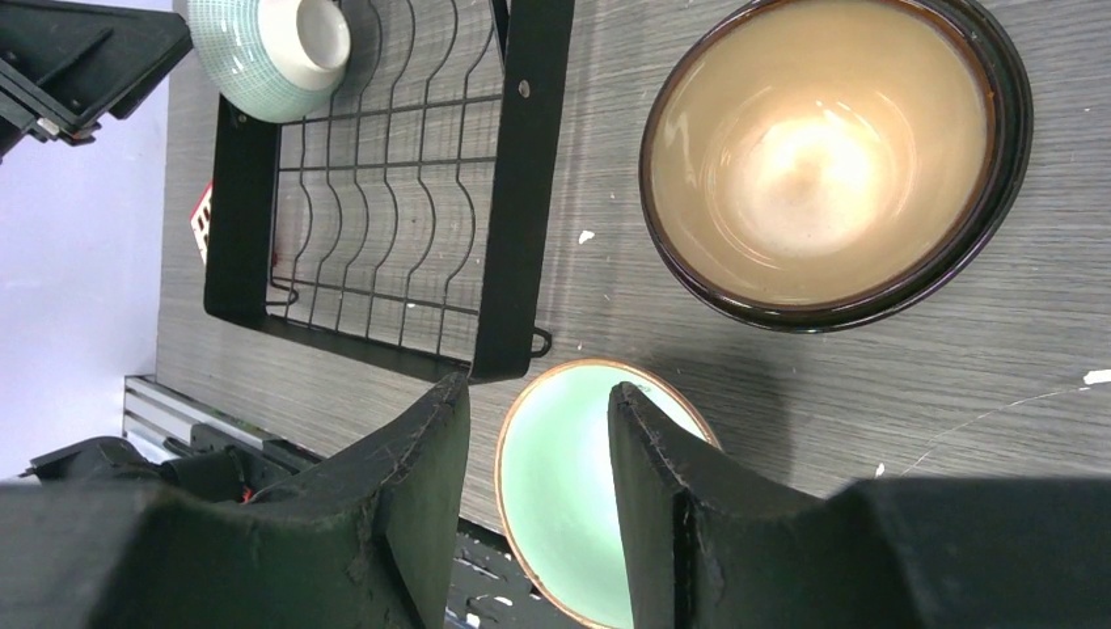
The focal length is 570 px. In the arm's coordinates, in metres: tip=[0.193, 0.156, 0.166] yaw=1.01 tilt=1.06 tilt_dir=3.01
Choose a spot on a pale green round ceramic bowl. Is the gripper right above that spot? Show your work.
Pale green round ceramic bowl: at (553, 472)
Spot straight below the gripper: (731, 368)
Error right in the picture ≈ -0.076 m
Error up in the picture ≈ -0.052 m
Picture right, in the arm's axes = (cos(yaw), sin(yaw)) = (cos(1.01), sin(1.01)) = (0.532, 0.847)
Picture up, in the arm's axes = (-sin(yaw), cos(yaw)) = (-0.847, 0.532)
Move = error right · picture right + error up · picture up = -0.076 · (0.532, 0.847) + (-0.052) · (-0.847, 0.532) = (0.004, -0.092) m
New position = tip + move = (0.193, 0.156) + (0.004, -0.092) = (0.197, 0.064) m
Distance to move = √(0.004² + (-0.092)²) = 0.092 m
Lined up (within 0.02 m)? 0.092 ≥ 0.02, so no
